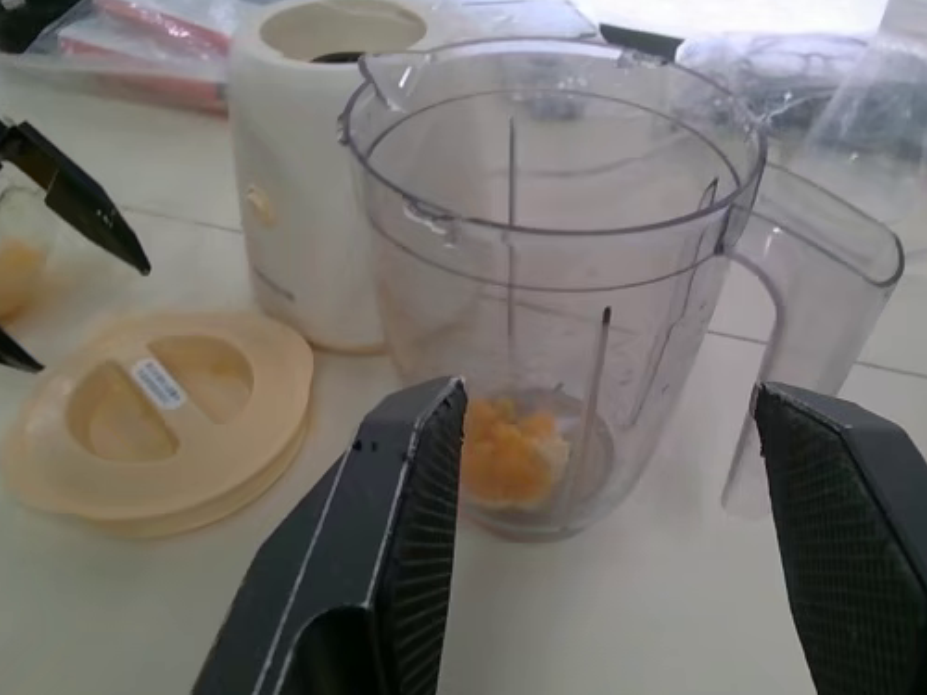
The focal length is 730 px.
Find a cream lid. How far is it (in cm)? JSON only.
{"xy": [169, 421], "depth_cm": 32.2}
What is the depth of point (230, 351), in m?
0.363
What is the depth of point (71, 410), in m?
0.327
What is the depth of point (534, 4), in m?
0.677
